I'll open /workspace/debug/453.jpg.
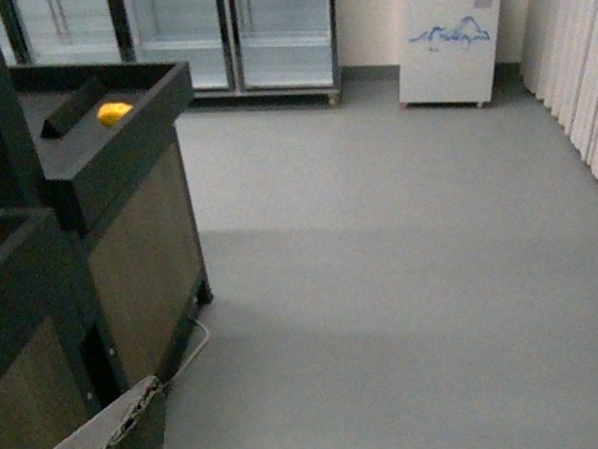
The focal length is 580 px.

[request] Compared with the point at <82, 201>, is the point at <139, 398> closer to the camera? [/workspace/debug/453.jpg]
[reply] Yes
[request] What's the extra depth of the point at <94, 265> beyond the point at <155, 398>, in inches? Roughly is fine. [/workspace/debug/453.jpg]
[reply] About 34 inches
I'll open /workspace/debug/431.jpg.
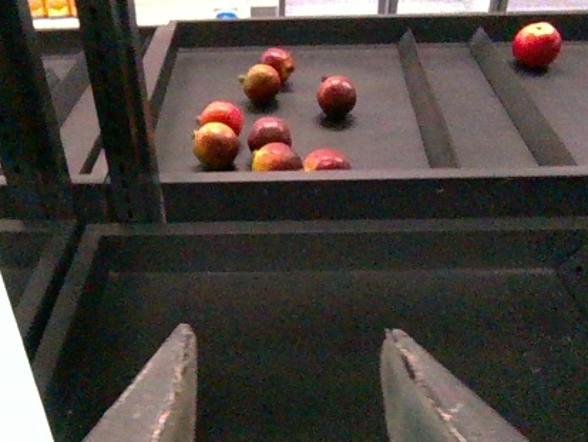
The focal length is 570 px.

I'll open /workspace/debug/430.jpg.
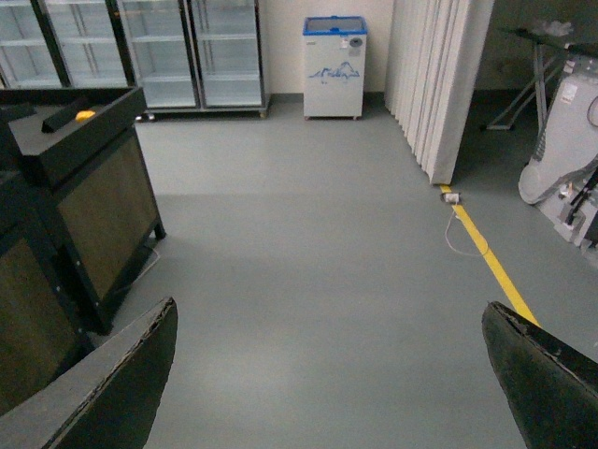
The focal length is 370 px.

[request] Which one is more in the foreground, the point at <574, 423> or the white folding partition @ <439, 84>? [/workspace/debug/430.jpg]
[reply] The point at <574, 423>
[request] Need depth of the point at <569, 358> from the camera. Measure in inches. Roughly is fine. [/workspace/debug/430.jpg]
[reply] About 3 inches
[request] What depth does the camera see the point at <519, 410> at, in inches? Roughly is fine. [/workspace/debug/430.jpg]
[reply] About 3 inches
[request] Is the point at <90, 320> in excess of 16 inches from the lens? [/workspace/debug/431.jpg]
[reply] Yes
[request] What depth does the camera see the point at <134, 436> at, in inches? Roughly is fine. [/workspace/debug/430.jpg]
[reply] About 3 inches
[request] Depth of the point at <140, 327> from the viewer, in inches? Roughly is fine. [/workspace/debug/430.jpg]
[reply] About 3 inches
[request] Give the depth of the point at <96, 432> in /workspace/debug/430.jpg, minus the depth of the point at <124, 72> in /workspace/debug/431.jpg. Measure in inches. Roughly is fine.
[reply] -24 inches
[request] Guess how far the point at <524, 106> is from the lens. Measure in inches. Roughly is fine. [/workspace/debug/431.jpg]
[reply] About 45 inches
